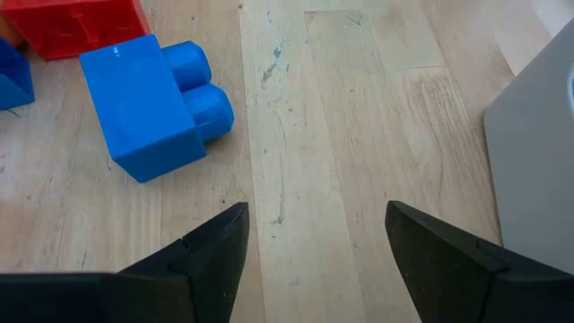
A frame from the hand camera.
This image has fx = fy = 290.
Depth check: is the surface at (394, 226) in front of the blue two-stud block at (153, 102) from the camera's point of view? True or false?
True

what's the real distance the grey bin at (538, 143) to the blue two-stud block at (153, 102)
My estimate is 0.182m.

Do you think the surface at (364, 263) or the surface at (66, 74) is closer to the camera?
the surface at (364, 263)

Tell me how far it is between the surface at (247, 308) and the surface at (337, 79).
0.142m

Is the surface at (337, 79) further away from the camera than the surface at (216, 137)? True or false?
True

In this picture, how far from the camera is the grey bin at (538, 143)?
It's 0.135m away.

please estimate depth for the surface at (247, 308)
I'd say 0.132m.

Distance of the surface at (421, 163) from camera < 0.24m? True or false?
True

